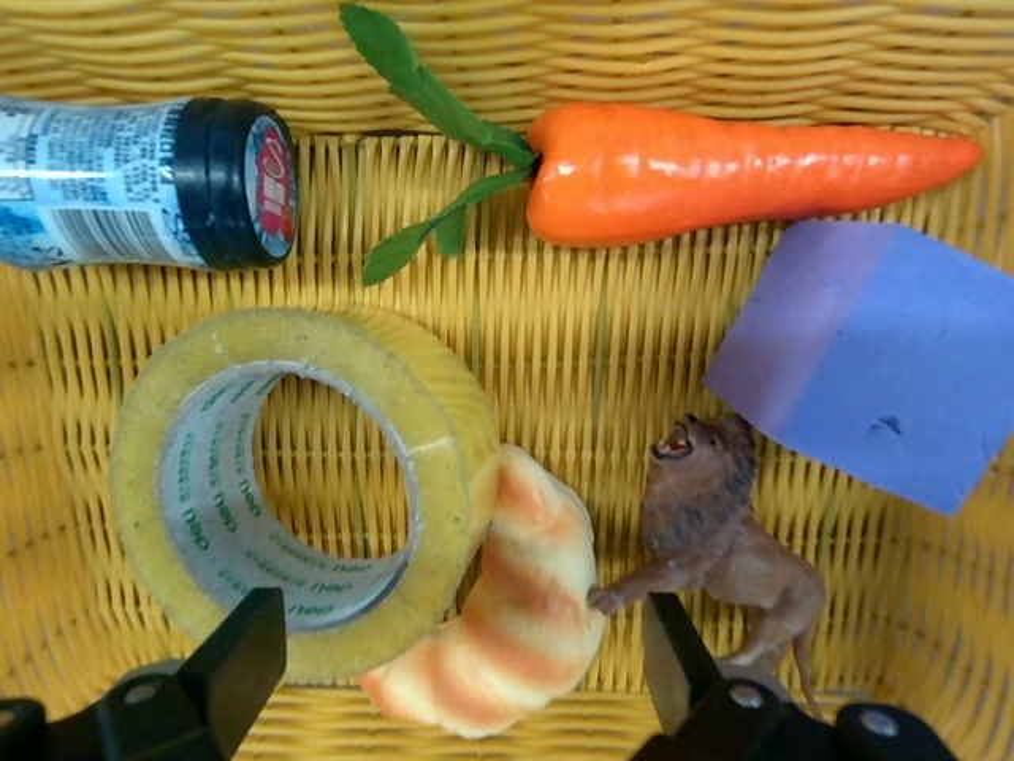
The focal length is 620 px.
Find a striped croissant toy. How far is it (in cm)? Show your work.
Pixel: (507, 612)
Endpoints: (442, 726), (579, 500)
Size in the image = sqrt((579 - 442)**2 + (726 - 500)**2) = 264 px
Real size ~ 9.9 cm
Distance from the camera = focal length * real size / size in the image = 620 * 9.9 / 264 = 23.2 cm
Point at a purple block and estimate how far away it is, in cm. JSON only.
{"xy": [872, 382], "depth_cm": 15.8}
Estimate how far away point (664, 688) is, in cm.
12.7
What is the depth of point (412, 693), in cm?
22.7
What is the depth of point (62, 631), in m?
0.242
